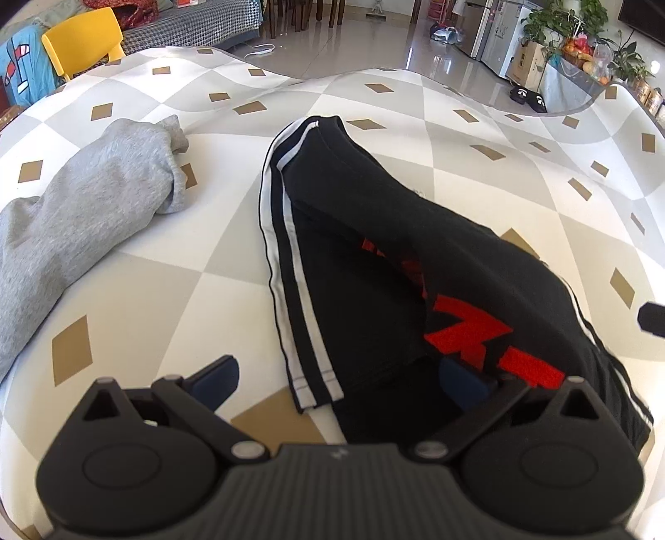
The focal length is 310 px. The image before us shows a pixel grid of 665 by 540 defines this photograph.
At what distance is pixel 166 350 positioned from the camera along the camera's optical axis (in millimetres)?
177

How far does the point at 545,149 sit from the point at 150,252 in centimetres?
68.0

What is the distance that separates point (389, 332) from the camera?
7.36 inches

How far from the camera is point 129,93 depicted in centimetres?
42.1

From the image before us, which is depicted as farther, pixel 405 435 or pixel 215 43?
pixel 215 43

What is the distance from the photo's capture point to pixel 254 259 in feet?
0.735

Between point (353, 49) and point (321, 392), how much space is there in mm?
2216

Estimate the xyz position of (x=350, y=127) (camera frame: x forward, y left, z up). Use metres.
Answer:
(0.361, -0.015, 0.205)

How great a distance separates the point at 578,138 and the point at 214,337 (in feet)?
2.793

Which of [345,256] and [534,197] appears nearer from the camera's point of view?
[345,256]

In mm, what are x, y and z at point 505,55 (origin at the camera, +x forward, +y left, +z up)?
(1563, -1234, 1713)

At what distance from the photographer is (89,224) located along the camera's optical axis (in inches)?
6.96

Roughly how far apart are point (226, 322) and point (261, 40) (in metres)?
2.173

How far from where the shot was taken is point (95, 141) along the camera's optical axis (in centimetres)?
24.3

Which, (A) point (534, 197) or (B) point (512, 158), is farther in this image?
(B) point (512, 158)

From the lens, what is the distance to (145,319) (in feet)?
0.612

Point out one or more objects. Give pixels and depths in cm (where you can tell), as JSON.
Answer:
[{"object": "black garment", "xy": [373, 290], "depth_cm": 20.4}, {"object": "checkered tablecloth", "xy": [125, 290], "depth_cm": 19.6}, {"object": "grey sweatshirt", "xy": [75, 223], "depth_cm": 17.2}, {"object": "yellow chair", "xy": [83, 37]}]

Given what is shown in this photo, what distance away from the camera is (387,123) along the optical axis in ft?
1.293
